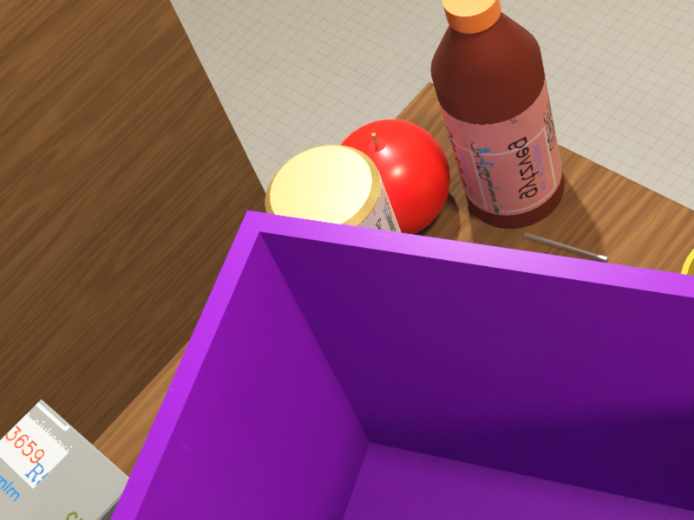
(1) How far from the camera would you say the bottle at 498,114 is? Measure in mm.
Solution: 729 millimeters
(2) Could you estimate how far the spot at pixel 613,471 is from the camera? Measure in mm.
Solution: 679 millimeters
(3) Next: the spot at pixel 238,85 or the spot at pixel 282,321, which is closer to the camera?
Solution: the spot at pixel 282,321
(4) Depth reading at the spot at pixel 386,387? Measure in mm.
Solution: 683 millimeters
(5) Tell me how far into the scene the spot at pixel 307,492 sits, measured from the camera. Measure in mm.
Solution: 681 millimeters
(6) Give the depth of the spot at pixel 437,84 relative to the camera. Measure in mm.
Solution: 736 millimeters
